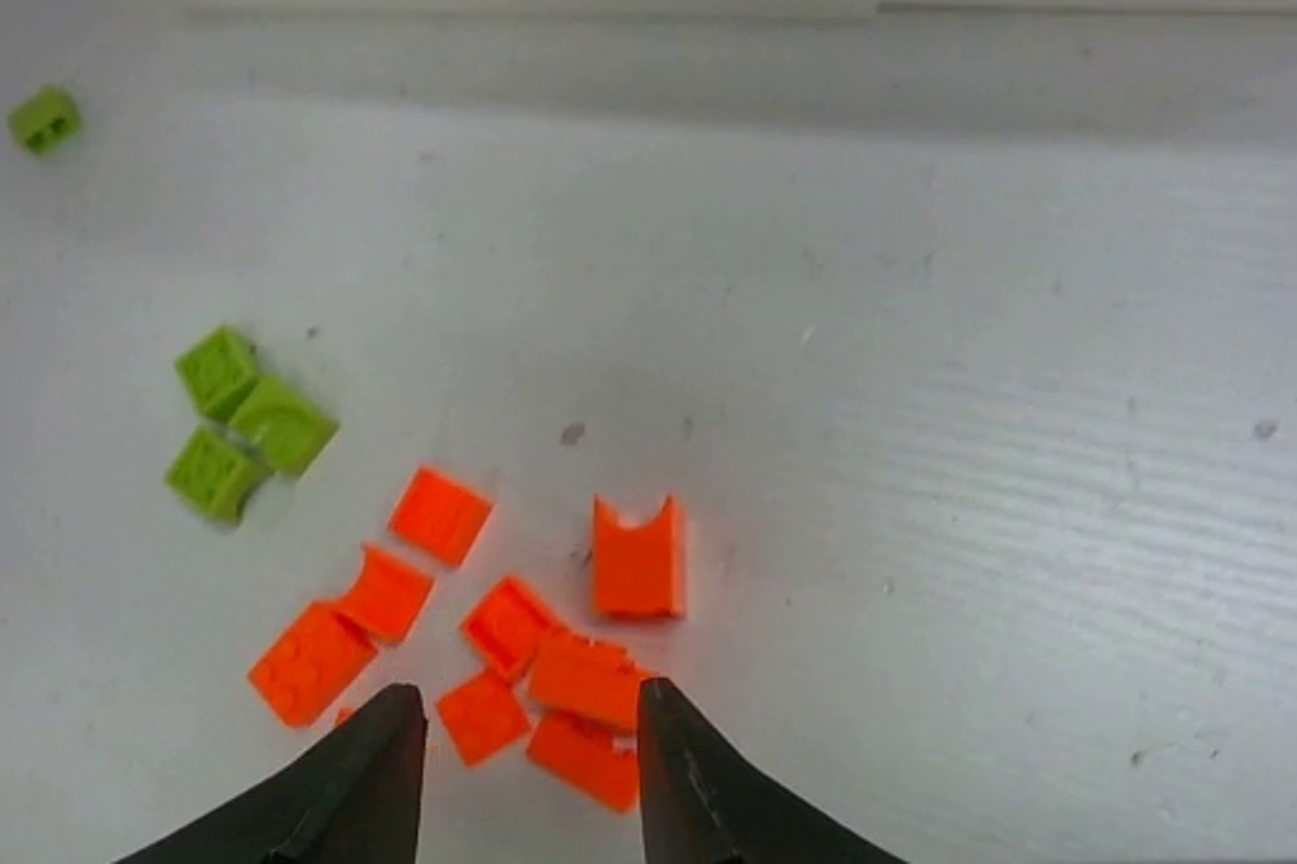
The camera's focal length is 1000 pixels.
Left or right: which direction should I push the lime green lego at (215, 472) to widen its gap from the photo's centre line? -> left
Which has less clearance from the photo's top edge, the lime green brick at (220, 376) or the orange-red lego at (321, 653)? -> the lime green brick
